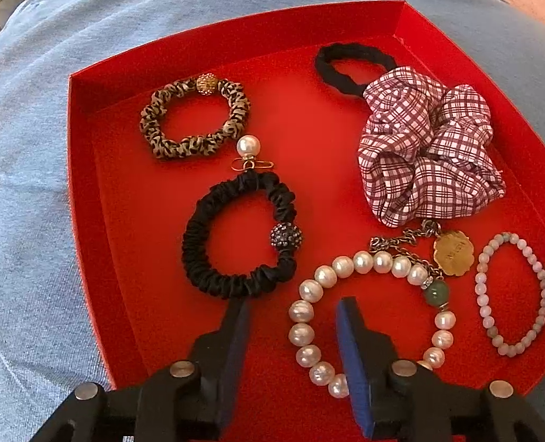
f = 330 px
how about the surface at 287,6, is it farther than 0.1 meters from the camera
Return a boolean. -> True
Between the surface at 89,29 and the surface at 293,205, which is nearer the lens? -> The surface at 293,205.
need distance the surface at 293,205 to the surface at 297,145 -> Approximately 0.041 meters.
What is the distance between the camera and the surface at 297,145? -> Approximately 0.166 meters.
